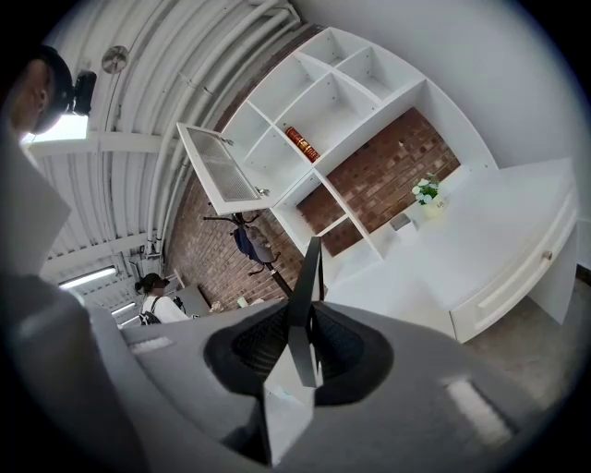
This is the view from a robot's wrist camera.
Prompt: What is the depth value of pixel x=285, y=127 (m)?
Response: 0.677 meters or so.

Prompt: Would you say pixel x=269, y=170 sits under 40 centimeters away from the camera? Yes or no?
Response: no

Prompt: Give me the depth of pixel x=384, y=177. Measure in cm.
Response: Its depth is about 73.2 centimeters.

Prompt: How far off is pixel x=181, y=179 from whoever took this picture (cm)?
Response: Looks like 147.4 centimeters.

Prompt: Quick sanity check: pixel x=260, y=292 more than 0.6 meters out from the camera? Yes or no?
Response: yes

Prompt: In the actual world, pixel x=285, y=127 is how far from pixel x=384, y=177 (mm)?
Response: Approximately 646 millimeters.

